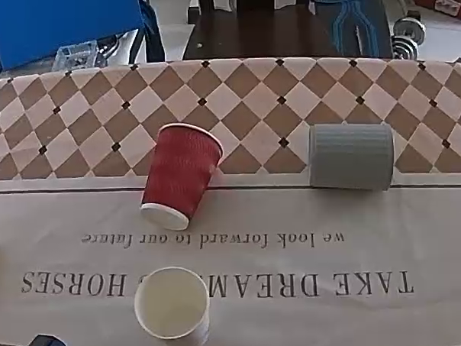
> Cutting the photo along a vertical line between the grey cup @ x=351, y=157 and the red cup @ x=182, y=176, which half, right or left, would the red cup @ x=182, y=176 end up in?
left
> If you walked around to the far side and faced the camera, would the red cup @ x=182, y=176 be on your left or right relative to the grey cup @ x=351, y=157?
right
